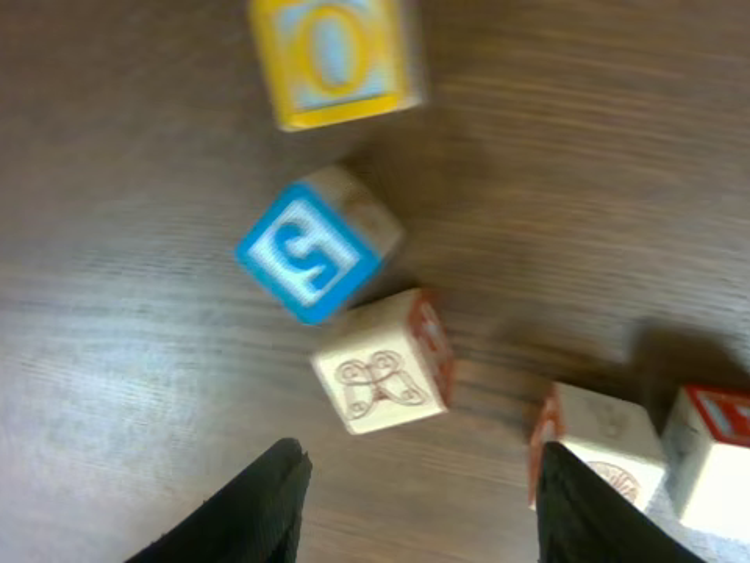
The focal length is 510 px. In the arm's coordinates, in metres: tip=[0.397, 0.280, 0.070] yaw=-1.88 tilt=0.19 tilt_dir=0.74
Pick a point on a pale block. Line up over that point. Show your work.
Pale block: at (382, 360)
Going straight down, the gripper lands at: (456, 309)
Error right in the picture: about -0.018 m
Error up in the picture: about -0.004 m
Picture right, in the arm's axes = (cos(yaw), sin(yaw)) = (cos(-1.88), sin(-1.88)) = (-0.304, -0.953)
Picture up, in the arm's axes = (-sin(yaw), cos(yaw)) = (0.953, -0.304)
Move = error right * picture right + error up * picture up = -0.018 * (-0.304, -0.953) + (-0.004) * (0.953, -0.304) = (0.002, 0.018) m
Target = tip + move = (0.397, 0.280) + (0.002, 0.018) = (0.399, 0.298) m
Length of the move = sqrt(0.002^2 + 0.018^2) = 0.018 m
Lined up before the move (within 0.02 m)? 0.018 < 0.02, so yes
